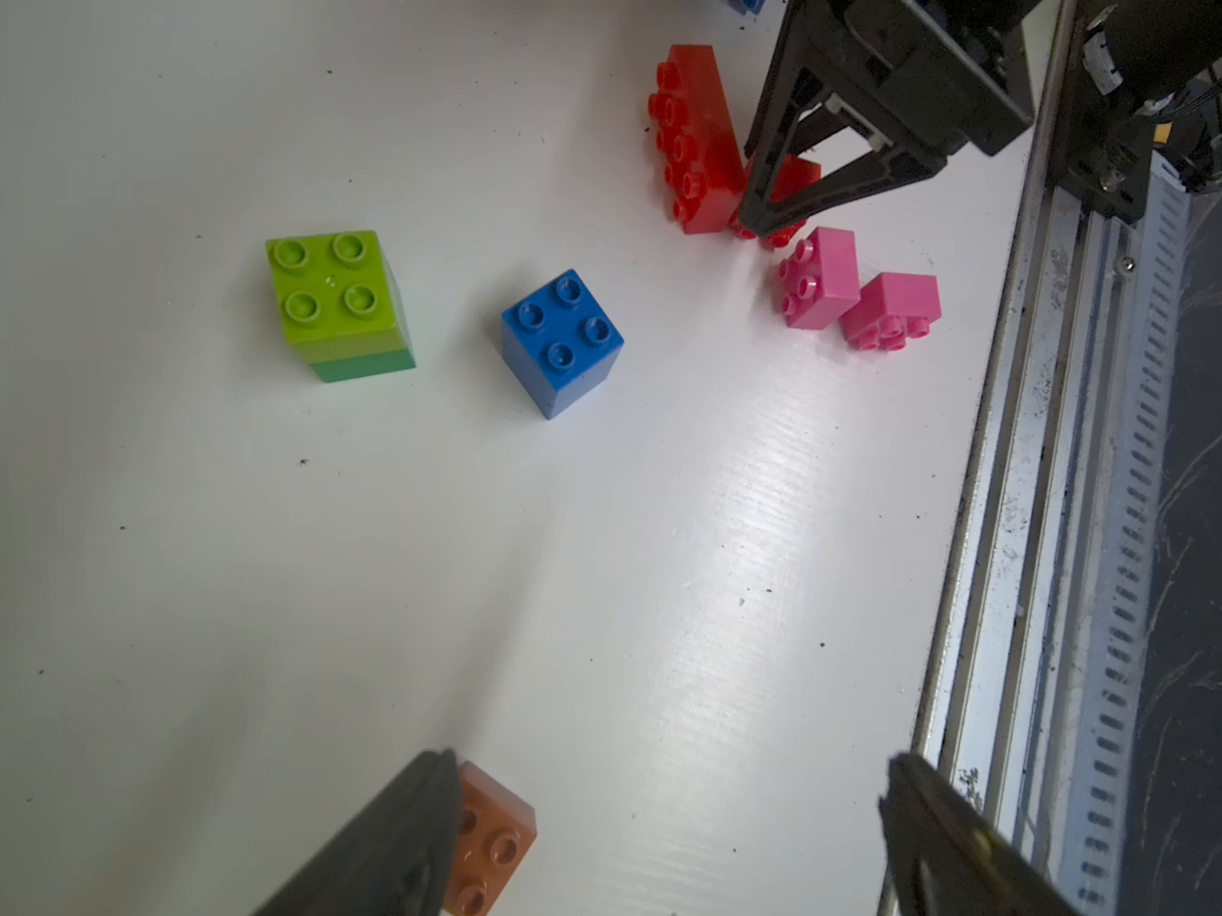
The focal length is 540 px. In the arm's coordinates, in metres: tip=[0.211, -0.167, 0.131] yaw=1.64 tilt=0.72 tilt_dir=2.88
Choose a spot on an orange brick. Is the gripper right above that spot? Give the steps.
Orange brick: pixel (493, 838)
Where the gripper would land: (586, 677)
Offset right in the picture ~ -0.031 m
Offset up in the picture ~ -0.041 m
Picture right, in the arm's axes = (cos(yaw), sin(yaw)) = (cos(1.64), sin(1.64)) = (-0.069, 0.998)
Picture up, in the arm's axes = (-sin(yaw), cos(yaw)) = (-0.998, -0.069)
Move = offset right * picture right + offset up * picture up = -0.031 * (-0.069, 0.998) + (-0.041) * (-0.998, -0.069) = (0.043, -0.028) m
Goal = tip + move = (0.211, -0.167) + (0.043, -0.028) = (0.254, -0.195) m
Distance to move = sqrt(0.043**2 + (-0.028)**2) = 0.051 m
Lined up (within 0.02 m)? 0.051 >= 0.02, so no
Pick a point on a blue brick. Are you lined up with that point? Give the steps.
Blue brick: pixel (564, 339)
Where the gripper would land: (586, 677)
Offset right in the picture ~ -0.016 m
Offset up in the picture ~ 0.112 m
Picture right, in the arm's axes = (cos(yaw), sin(yaw)) = (cos(1.64), sin(1.64)) = (-0.069, 0.998)
Picture up, in the arm's axes = (-sin(yaw), cos(yaw)) = (-0.998, -0.069)
Move = offset right * picture right + offset up * picture up = -0.016 * (-0.069, 0.998) + 0.112 * (-0.998, -0.069) = (-0.111, -0.024) m
Goal = tip + move = (0.211, -0.167) + (-0.111, -0.024) = (0.100, -0.191) m
Distance to move = sqrt((-0.111)**2 + (-0.024)**2) = 0.114 m
Lined up (within 0.02 m)? 0.114 >= 0.02, so no
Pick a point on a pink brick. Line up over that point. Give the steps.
Pink brick: pixel (819, 279)
Where the gripper would land: (586, 677)
Offset right in the picture ~ 0.094 m
Offset up in the picture ~ 0.157 m
Picture right, in the arm's axes = (cos(yaw), sin(yaw)) = (cos(1.64), sin(1.64)) = (-0.069, 0.998)
Picture up, in the arm's axes = (-sin(yaw), cos(yaw)) = (-0.998, -0.069)
Move = offset right * picture right + offset up * picture up = 0.094 * (-0.069, 0.998) + 0.157 * (-0.998, -0.069) = (-0.163, 0.083) m
Goal = tip + move = (0.211, -0.167) + (-0.163, 0.083) = (0.048, -0.084) m
Distance to move = sqrt((-0.163)**2 + 0.083**2) = 0.183 m
Lined up already (within 0.02 m)? 0.183 >= 0.02, so no
